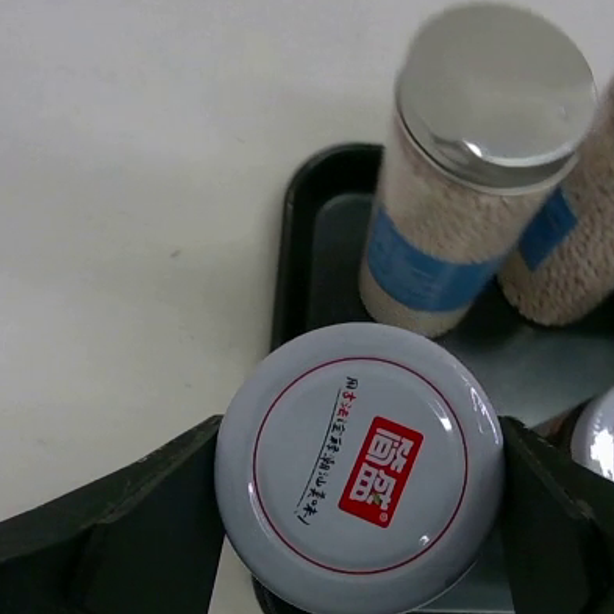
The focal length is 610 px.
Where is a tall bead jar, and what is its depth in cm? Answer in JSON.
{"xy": [496, 88], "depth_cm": 17.3}
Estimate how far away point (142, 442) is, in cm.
27.8
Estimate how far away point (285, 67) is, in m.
0.344
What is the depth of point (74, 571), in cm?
7.4
